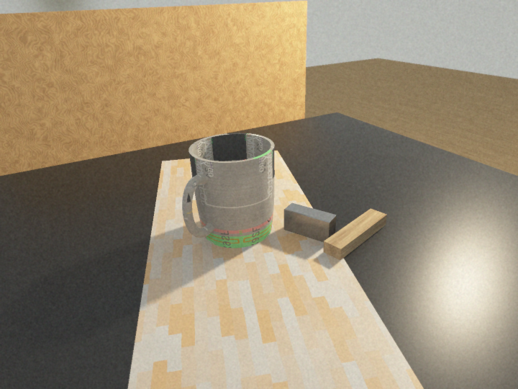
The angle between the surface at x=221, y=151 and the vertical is 0 deg.
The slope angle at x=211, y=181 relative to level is 89 deg.
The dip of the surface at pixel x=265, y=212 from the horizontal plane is 86 deg.
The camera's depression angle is 27 deg.
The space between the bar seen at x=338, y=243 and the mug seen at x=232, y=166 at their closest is 6.6 centimeters.
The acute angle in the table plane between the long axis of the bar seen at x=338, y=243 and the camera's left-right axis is 45 deg.
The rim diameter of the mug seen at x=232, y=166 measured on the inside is 8.5 centimeters.
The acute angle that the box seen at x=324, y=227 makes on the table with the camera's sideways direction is 34 deg.
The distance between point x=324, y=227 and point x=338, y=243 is 2.7 centimeters.
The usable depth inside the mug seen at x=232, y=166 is 10.0 centimeters.
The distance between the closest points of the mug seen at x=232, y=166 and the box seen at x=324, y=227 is 1.2 centimeters.
